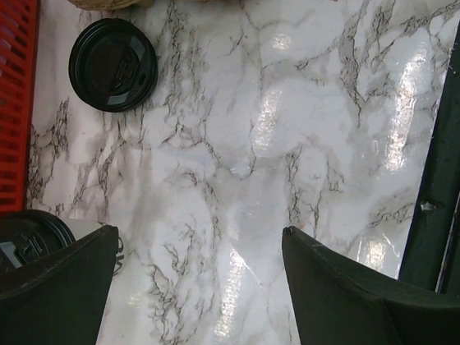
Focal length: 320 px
How much jaw opening does the black lid near <112, 70> require? Use cm. Reply in plain English.

I'd put it at 9.4 cm.

Estimate the camera's range to the black lid near <112, 70>. Use cm. Reply in plain English.

I'd say 33.7 cm.

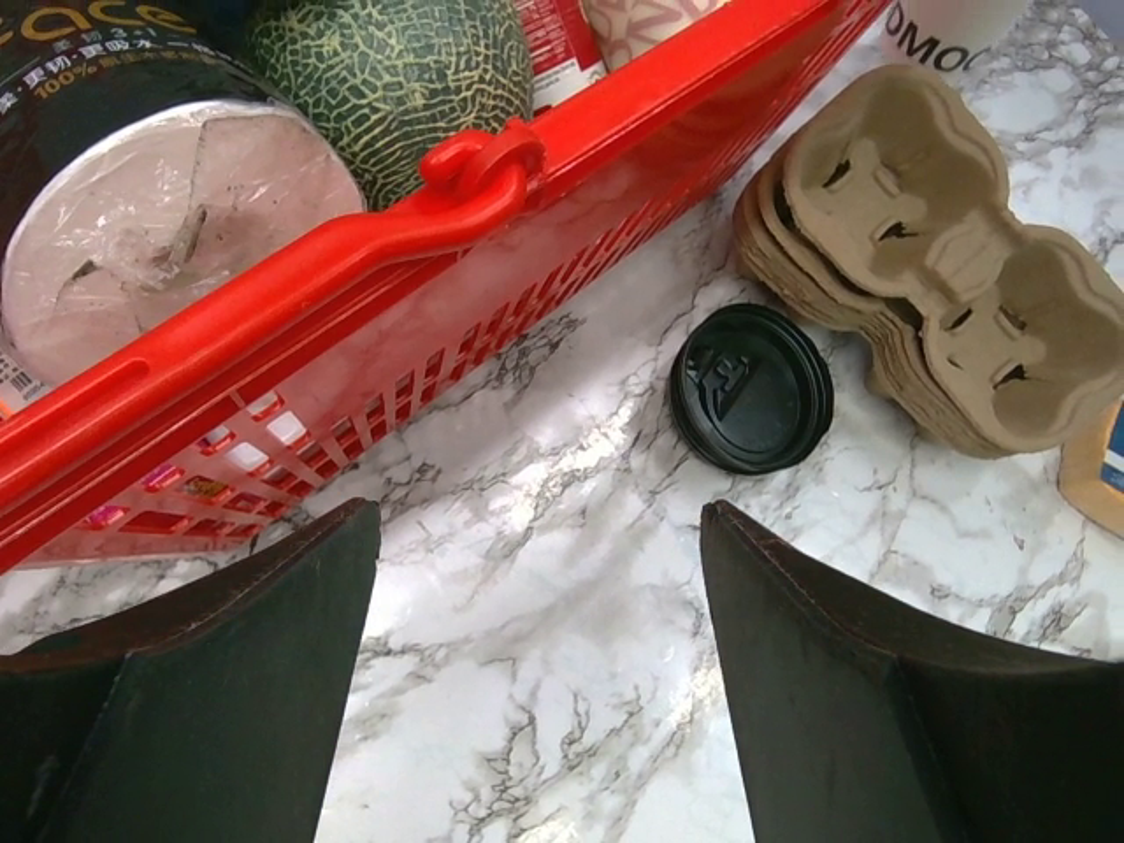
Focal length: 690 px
Estimate the camera's range to the red basket near <239, 404>. Use cm. Reply in plain English.

I'd say 13.6 cm.

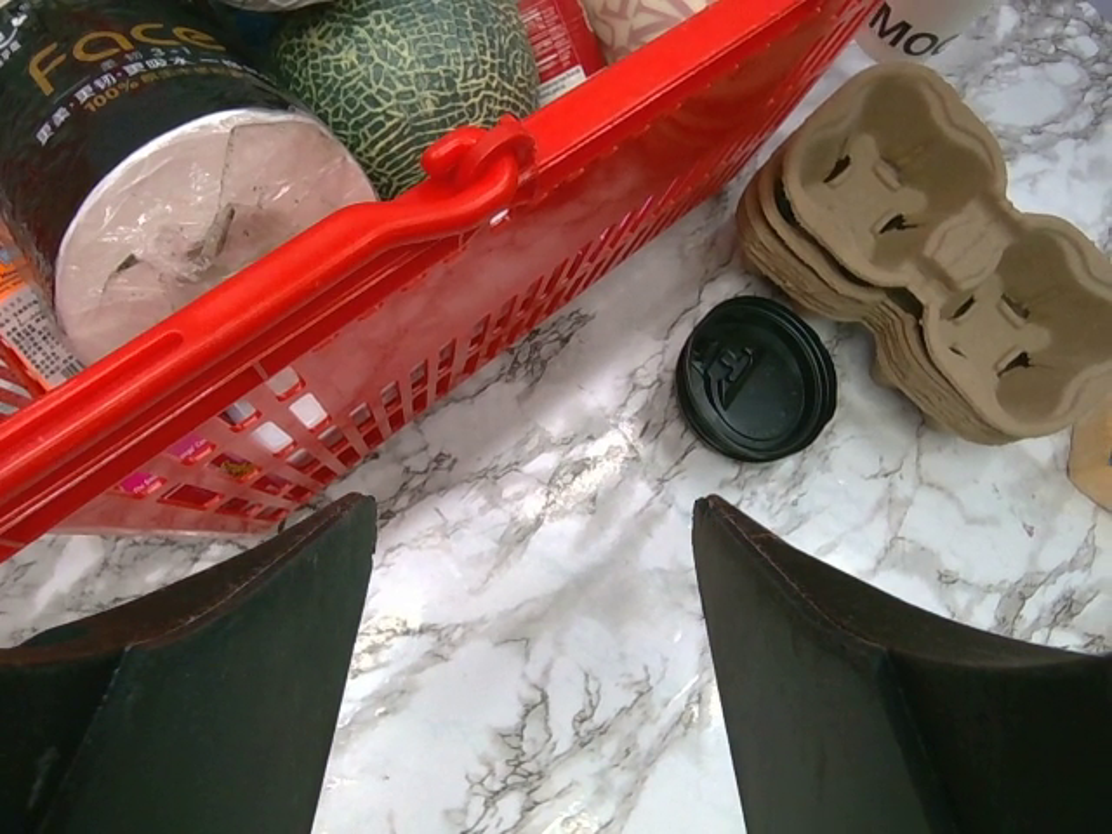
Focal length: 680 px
Estimate the camera's range to the brown pulp cup carrier near <893, 169>. Use cm. Reply in plain English.

I'd say 39.4 cm.

